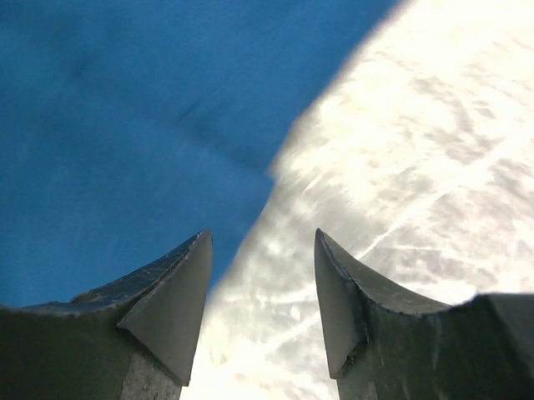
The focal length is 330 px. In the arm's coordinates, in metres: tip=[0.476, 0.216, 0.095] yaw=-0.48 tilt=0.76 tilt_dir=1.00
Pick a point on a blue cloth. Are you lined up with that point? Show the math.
Blue cloth: pixel (148, 112)
Where the gripper would land if lowered vertically: (258, 214)
Error right in the picture ≈ -0.065 m
Error up in the picture ≈ 0.065 m
Picture right, in the arm's axes = (cos(yaw), sin(yaw)) = (cos(-0.48), sin(-0.48)) = (0.887, -0.462)
Picture up, in the arm's axes = (-sin(yaw), cos(yaw)) = (0.462, 0.887)
Move = error right × picture right + error up × picture up = -0.065 × (0.887, -0.462) + 0.065 × (0.462, 0.887) = (-0.028, 0.088) m
Goal = tip + move = (0.476, 0.216) + (-0.028, 0.088) = (0.448, 0.304) m
Length of the move = √((-0.028)² + 0.088²) = 0.092 m
Lined up (within 0.02 m)? 0.092 ≥ 0.02, so no
